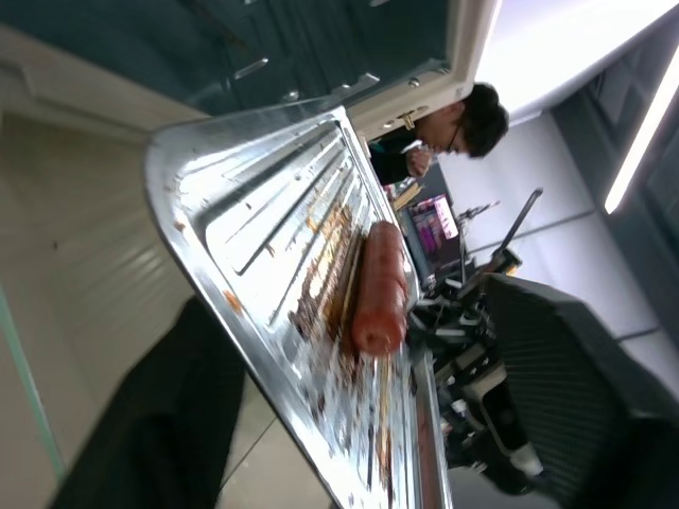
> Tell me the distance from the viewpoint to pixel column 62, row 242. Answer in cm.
14.8 centimetres.
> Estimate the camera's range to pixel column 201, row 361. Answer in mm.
67 millimetres.
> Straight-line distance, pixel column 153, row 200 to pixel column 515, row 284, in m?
0.073 metres.
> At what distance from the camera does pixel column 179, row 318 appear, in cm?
7.4 centimetres.
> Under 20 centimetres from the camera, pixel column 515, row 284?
Yes.
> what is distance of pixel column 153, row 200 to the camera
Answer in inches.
2.5 inches.
